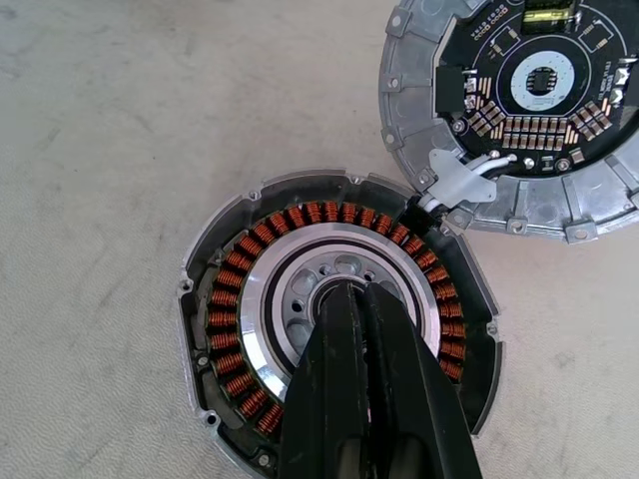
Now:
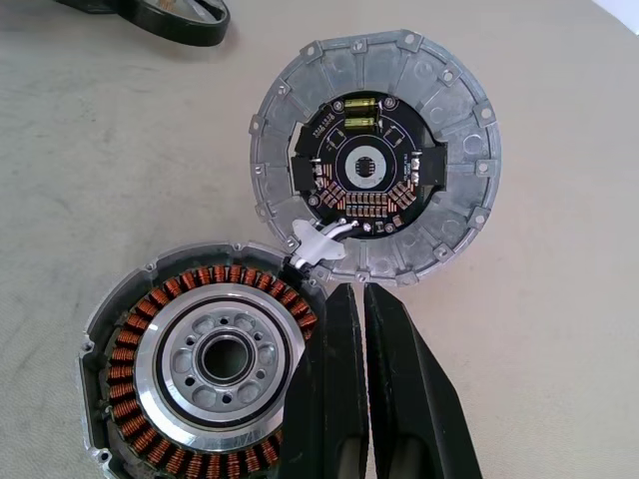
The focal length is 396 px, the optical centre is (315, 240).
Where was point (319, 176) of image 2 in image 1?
[470, 93]
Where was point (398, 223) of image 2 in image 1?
[579, 158]
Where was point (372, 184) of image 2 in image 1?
[548, 104]
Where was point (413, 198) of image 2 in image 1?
[608, 124]
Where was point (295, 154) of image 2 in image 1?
[440, 63]
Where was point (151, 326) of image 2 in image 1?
[255, 268]
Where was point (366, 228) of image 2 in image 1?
[528, 164]
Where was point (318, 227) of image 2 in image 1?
[461, 160]
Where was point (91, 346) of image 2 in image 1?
[190, 285]
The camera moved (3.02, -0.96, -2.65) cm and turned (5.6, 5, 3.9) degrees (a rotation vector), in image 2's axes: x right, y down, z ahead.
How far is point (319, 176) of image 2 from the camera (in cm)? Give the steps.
Same point in image 1: (470, 93)
Lens distortion: small
Without the rotation = (470, 93) rotated by (-5.6, -5, -3.9) degrees = (419, 131)
Parallax in x = 419 - 319 = 100 px
Pixels from centre = 419 - 315 = 104 px
Depth = (focal length * move right - pixels from centre * move ahead) / parallax = (396 * 3.02 - 104 * (-2.65)) / 100 = (1195.92 - (-275.6)) / 100 = 1471.52 / 100 = 14.7 cm
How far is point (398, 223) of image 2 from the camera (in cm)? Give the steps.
Same point in image 1: (579, 158)
Lens distortion: small
Without the rotation = (579, 158) rotated by (-5.6, -5, -3.9) degrees = (524, 185)
Parallax in x = 524 - 398 = 126 px
Pixels from centre = 524 - 315 = 209 px
Depth = (focal length * move right - pixels from centre * move ahead) / parallax = (396 * 3.02 - 209 * (-2.65)) / 126 = (1195.92 - (-553.85)) / 126 = 1749.77 / 126 = 13.9 cm
